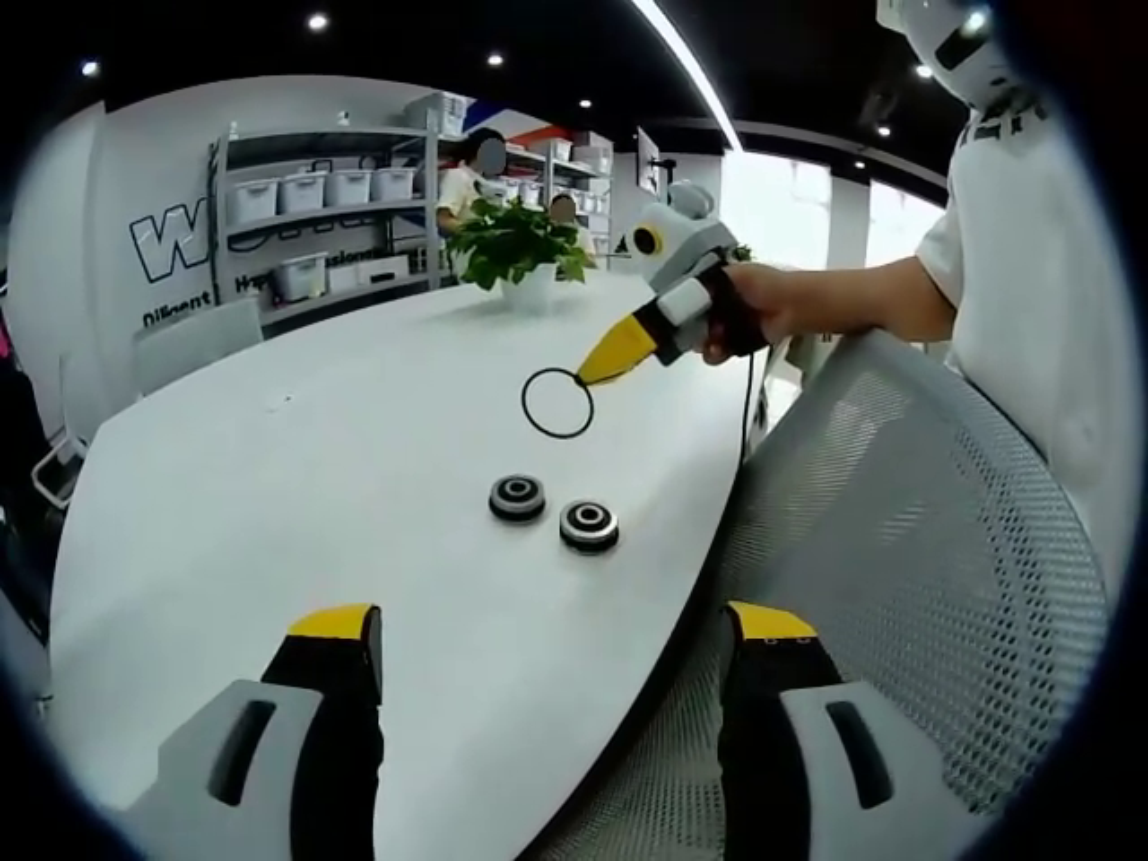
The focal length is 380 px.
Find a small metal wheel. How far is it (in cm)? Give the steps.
Pixel: (515, 494)
Opposite edges: (490, 499), (544, 499)
Span in the image = 544 - 490 = 54 px
True span ~ 4.0 cm
Distance = focal length * true span / span in the image = 380 * 4.0 / 54 = 28.1 cm
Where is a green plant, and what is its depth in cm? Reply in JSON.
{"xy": [508, 241], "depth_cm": 82.1}
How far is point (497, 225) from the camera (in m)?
0.84
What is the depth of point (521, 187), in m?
3.15
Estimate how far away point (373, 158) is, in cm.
207.1
